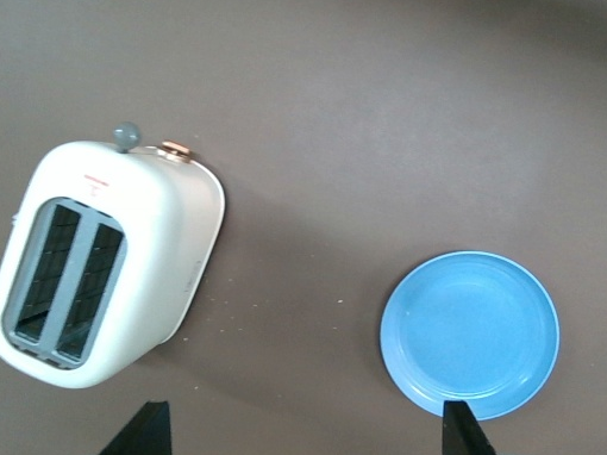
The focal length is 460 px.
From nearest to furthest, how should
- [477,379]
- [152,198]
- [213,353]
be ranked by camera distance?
[152,198], [477,379], [213,353]

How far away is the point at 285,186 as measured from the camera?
1.791 ft

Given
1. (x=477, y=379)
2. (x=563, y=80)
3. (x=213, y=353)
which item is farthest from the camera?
(x=213, y=353)

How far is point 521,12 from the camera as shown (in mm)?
489

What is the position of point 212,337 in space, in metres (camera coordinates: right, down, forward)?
(-0.112, 0.137, 0.578)

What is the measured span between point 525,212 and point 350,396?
0.302 m

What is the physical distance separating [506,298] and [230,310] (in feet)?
1.078

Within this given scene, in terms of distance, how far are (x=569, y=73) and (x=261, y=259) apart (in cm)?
40.7

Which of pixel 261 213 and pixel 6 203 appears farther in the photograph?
pixel 6 203

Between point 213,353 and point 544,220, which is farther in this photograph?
point 213,353

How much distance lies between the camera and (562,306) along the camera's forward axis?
1.680 ft

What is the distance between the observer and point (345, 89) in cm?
52.5

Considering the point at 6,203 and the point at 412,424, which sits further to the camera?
the point at 6,203

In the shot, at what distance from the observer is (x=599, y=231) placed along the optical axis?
49.8cm

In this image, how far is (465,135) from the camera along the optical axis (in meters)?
0.510

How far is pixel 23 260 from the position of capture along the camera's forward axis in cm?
42.3

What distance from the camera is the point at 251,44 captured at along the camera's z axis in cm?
53.6

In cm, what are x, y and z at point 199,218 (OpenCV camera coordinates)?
(-10.5, -0.9, 47.8)

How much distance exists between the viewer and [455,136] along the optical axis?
1.679 feet

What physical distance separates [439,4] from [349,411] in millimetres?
487

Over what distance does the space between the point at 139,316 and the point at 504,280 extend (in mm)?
387

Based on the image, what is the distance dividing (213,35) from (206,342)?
1.202 ft

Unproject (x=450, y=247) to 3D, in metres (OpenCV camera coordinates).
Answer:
(0.171, 0.023, 0.524)
